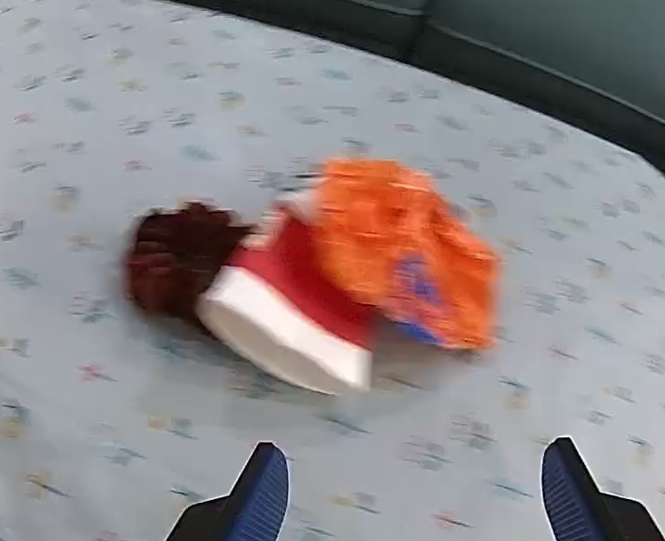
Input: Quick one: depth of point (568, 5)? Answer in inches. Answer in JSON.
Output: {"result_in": 29.3}
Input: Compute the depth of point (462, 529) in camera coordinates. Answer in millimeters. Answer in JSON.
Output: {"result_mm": 261}
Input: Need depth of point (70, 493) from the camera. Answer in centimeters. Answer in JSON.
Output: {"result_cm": 23.0}
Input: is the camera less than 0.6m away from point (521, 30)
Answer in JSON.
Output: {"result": false}
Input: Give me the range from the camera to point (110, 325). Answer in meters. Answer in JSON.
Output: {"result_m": 0.280}
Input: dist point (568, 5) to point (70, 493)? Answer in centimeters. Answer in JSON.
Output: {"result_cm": 87.5}
